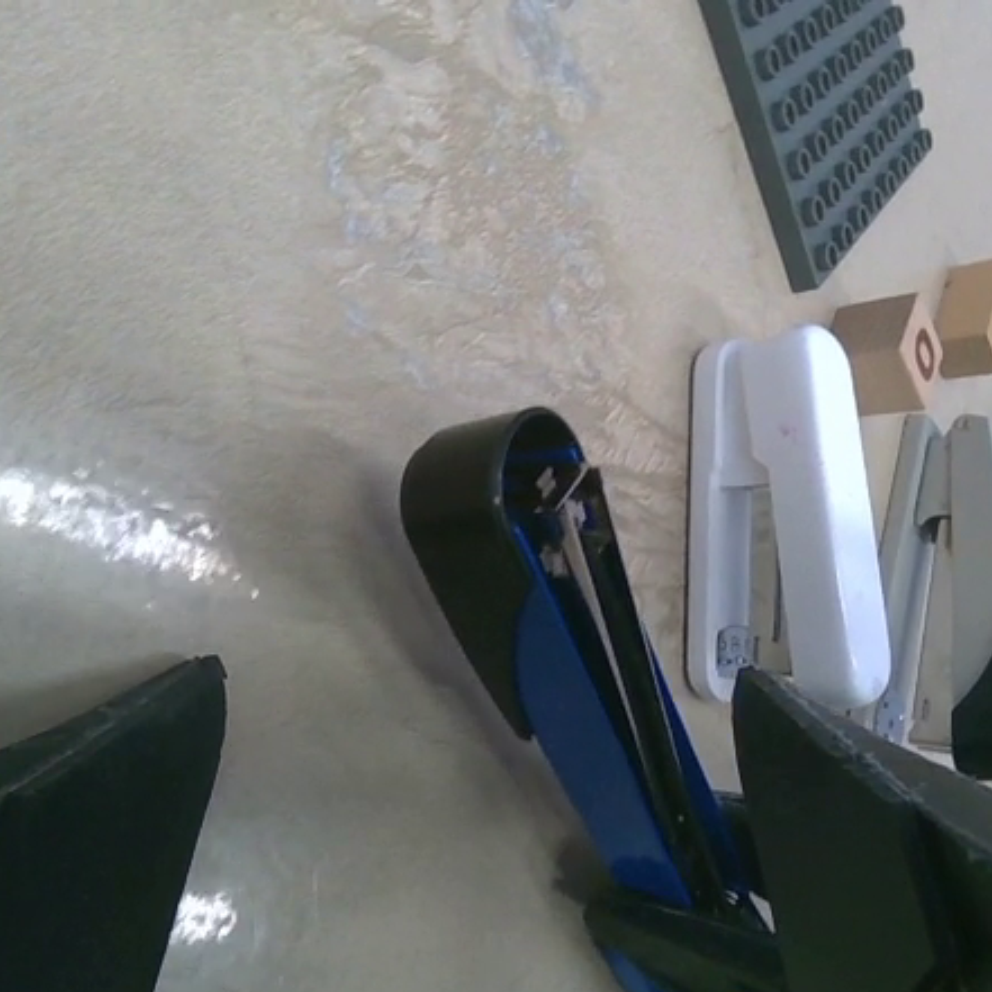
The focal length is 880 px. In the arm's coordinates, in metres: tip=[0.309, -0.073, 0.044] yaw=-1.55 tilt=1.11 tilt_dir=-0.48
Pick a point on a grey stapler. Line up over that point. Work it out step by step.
Grey stapler: at (963, 691)
Going straight down, the gripper lands at: (355, 677)
Offset right in the picture ≈ 0.240 m
Offset up in the picture ≈ -0.017 m
Picture right, in the arm's axes = (cos(yaw), sin(yaw)) = (cos(-1.55), sin(-1.55)) = (0.021, -1.000)
Picture up, in the arm's axes = (-sin(yaw), cos(yaw)) = (1.000, 0.021)
Move = offset right × picture right + offset up × picture up = 0.240 × (0.021, -1.000) + (-0.017) × (1.000, 0.021) = (-0.012, -0.240) m
New position = tip + move = (0.309, -0.073) + (-0.012, -0.240) = (0.297, -0.313) m
Length of the move = √((-0.012)² + (-0.240)²) = 0.240 m
Lined up before the move (within 0.02 m)? 0.240 ≥ 0.02, so no
